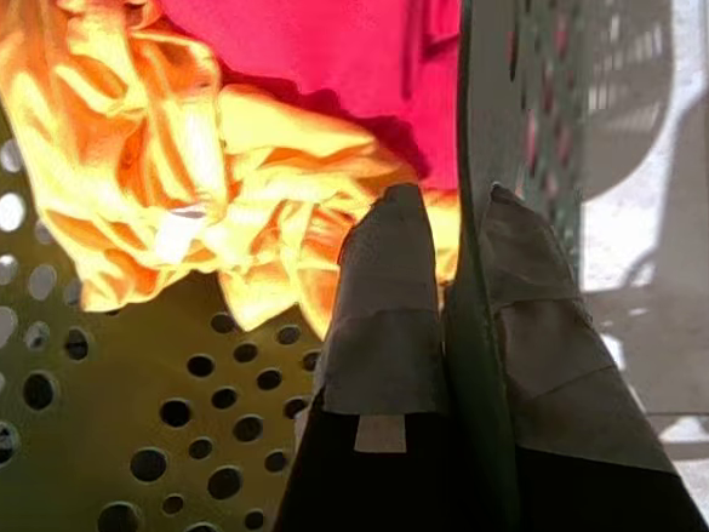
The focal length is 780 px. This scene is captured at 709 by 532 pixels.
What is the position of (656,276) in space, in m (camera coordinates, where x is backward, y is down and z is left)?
(-0.485, 0.007, -0.190)

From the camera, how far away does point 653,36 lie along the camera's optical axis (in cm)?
39.7

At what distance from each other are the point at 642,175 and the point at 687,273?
0.077m

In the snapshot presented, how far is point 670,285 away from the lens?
486mm

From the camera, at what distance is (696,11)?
15.13 inches

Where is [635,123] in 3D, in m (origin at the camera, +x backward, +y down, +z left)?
(-0.428, -0.080, -0.157)

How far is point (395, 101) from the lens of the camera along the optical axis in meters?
0.274

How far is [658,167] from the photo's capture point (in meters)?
0.440

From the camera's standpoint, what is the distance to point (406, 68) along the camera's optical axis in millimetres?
265

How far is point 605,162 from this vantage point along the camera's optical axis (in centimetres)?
44.7

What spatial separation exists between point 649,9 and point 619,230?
13.8 centimetres

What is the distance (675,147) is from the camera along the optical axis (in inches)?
16.92

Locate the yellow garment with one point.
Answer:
(125, 125)
